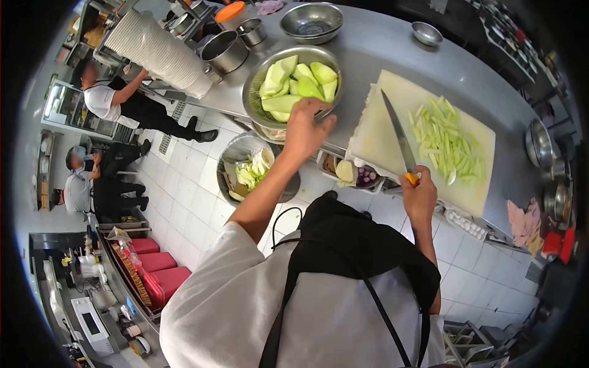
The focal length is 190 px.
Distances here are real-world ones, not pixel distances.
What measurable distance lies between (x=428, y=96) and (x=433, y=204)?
0.343m

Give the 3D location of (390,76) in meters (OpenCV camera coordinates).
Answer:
(0.274, -0.338, 0.451)

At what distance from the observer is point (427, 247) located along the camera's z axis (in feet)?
0.974

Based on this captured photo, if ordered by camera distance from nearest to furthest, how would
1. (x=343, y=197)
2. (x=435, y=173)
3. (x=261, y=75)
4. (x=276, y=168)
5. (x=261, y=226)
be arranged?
1. (x=276, y=168)
2. (x=261, y=226)
3. (x=435, y=173)
4. (x=261, y=75)
5. (x=343, y=197)

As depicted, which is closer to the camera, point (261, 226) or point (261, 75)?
point (261, 226)

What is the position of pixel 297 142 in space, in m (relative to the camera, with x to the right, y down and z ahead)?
(-0.004, -0.078, 0.326)

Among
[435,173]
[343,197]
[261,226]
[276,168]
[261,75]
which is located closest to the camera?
[276,168]

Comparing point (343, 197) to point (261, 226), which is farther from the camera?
point (343, 197)

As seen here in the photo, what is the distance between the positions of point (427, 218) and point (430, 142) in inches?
9.31

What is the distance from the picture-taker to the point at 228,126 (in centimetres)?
170.3

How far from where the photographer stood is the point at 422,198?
1.043 ft

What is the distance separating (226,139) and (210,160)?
260mm

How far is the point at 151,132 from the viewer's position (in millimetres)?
2000

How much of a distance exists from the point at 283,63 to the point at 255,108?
0.548 ft

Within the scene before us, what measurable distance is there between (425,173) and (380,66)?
0.384 meters

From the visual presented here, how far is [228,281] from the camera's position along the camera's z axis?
0.172m

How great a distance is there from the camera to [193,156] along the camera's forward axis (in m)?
1.696

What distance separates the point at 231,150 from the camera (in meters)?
0.986

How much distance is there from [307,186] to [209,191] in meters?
0.933

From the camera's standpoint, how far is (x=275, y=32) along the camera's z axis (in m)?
0.607

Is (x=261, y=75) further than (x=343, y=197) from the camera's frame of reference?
No

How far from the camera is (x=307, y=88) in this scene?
48.0 centimetres

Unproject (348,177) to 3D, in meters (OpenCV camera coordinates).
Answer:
(0.259, -0.050, 0.994)
